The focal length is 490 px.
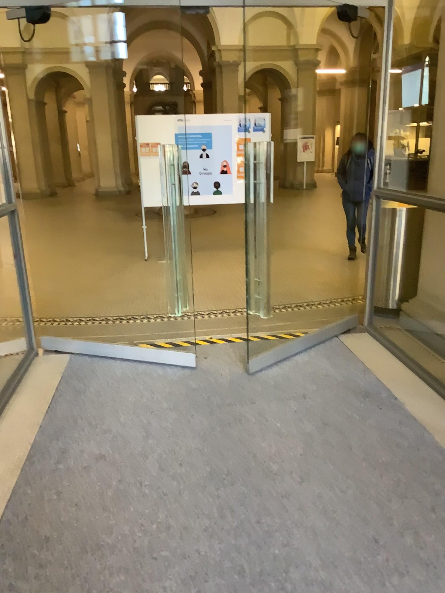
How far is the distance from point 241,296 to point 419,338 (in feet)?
5.80

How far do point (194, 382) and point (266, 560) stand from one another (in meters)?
1.55

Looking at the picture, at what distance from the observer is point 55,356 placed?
3.73 metres

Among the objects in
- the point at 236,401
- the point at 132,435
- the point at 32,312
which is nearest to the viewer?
the point at 132,435

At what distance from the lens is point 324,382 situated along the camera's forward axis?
10.6ft

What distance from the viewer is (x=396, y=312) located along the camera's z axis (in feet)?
14.5

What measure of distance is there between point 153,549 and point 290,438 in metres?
0.98

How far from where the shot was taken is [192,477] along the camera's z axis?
2330mm

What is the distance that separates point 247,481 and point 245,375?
3.67 ft

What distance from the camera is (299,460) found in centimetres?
243

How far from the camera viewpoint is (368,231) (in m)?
3.91

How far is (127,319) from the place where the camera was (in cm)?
441

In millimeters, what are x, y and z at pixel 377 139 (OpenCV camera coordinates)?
(1182, -1143, 3713)

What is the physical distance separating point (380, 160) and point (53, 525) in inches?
128

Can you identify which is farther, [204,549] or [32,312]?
[32,312]

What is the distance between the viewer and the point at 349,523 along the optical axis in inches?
79.3

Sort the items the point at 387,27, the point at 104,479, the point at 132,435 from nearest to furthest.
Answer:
the point at 104,479 → the point at 132,435 → the point at 387,27

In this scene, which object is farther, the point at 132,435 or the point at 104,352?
the point at 104,352

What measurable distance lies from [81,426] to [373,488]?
62.4 inches

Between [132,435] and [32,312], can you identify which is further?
[32,312]

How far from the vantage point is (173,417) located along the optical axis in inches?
113

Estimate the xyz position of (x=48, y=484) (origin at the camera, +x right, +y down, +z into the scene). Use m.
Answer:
(-0.81, 0.91, 2.30)

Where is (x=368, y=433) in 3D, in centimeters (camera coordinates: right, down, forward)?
(79, 77, 263)
